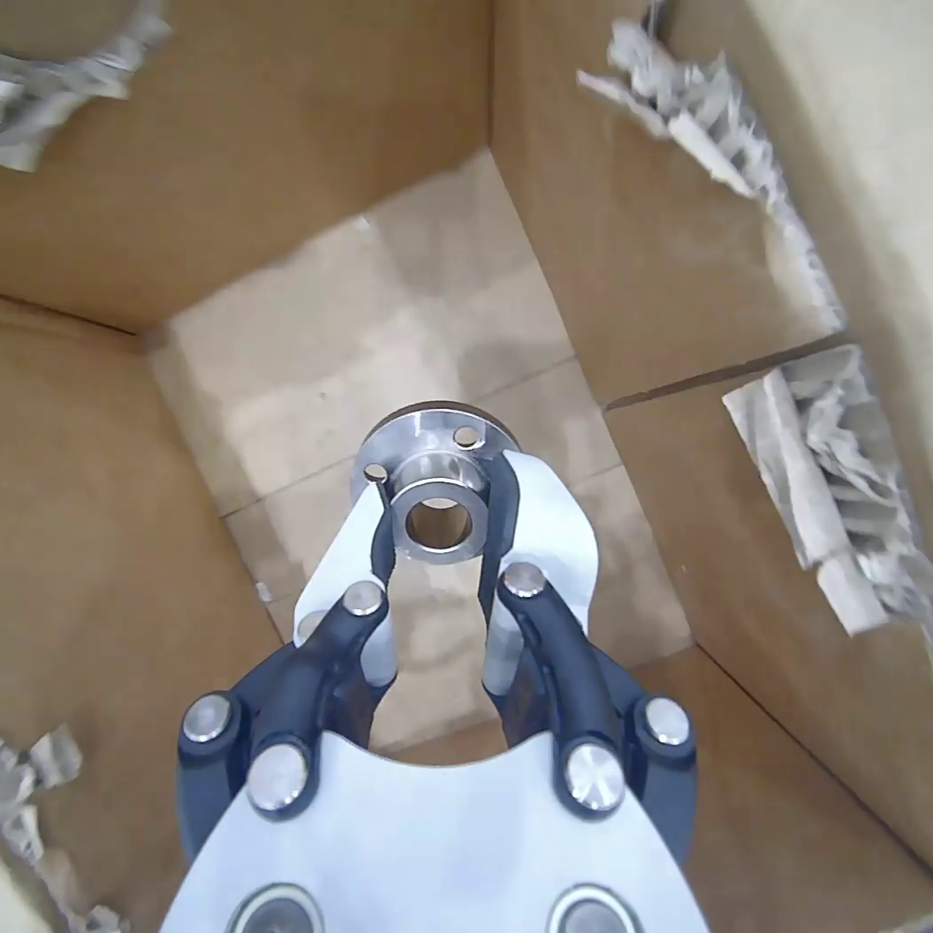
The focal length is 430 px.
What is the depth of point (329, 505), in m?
0.24
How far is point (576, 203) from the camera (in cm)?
14.3
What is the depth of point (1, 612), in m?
0.13
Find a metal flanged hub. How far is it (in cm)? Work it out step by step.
Location: (430, 451)
Edge pixels: (400, 552), (455, 403)
Size in the image = sqrt((455 - 400)**2 + (552 - 403)**2) = 159 px
True size ~ 4.6 cm
Distance = focal length * true size / size in the image = 430 * 4.6 / 159 = 12.4 cm
